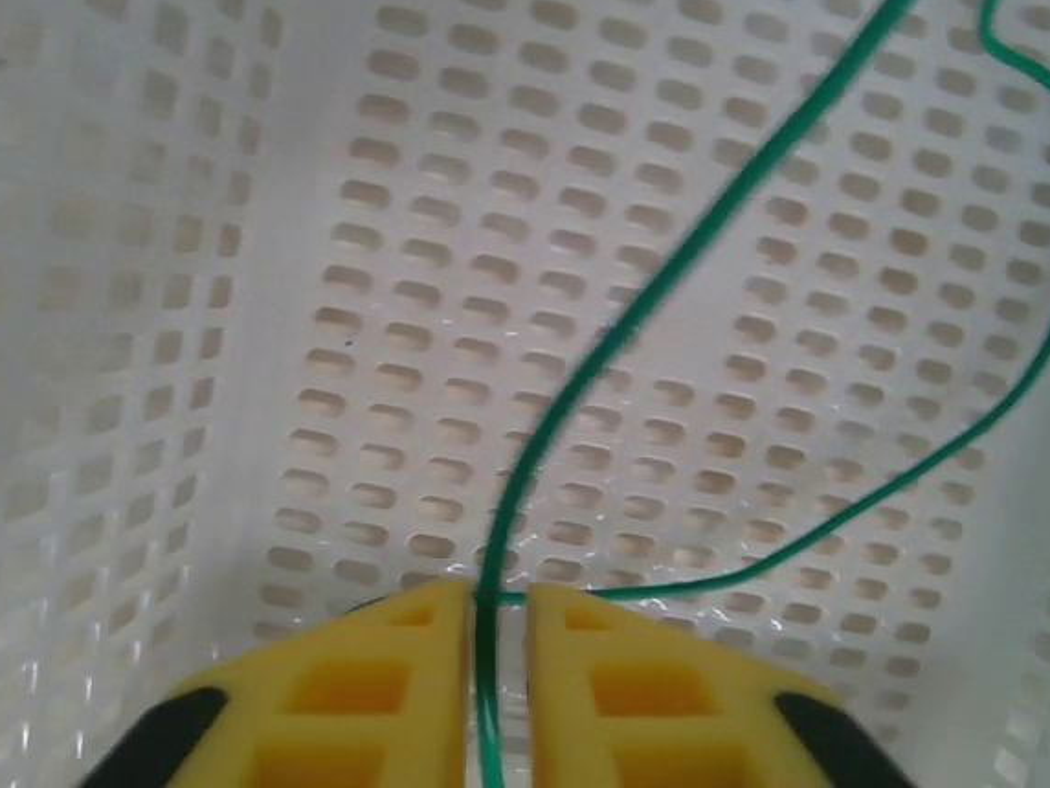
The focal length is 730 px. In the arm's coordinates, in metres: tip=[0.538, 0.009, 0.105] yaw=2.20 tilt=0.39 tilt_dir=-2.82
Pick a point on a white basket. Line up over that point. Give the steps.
White basket: pixel (296, 186)
Where the gripper would land: (459, 474)
Offset right in the image ≈ -0.035 m
Offset up in the image ≈ 0.065 m
Image right, in the arm's axes = (cos(yaw), sin(yaw)) = (cos(2.20), sin(2.20)) = (-0.589, 0.808)
Image up, in the arm's axes = (-sin(yaw), cos(yaw)) = (-0.808, -0.589)
Move = offset right × image right + offset up × image up = -0.035 × (-0.589, 0.808) + 0.065 × (-0.808, -0.589) = (-0.032, -0.067) m
New position = tip + move = (0.538, 0.009) + (-0.032, -0.067) = (0.506, -0.058) m
Length of the move = √((-0.032)² + (-0.067)²) = 0.074 m
Lined up already (within 0.02 m)? 0.074 ≥ 0.02, so no
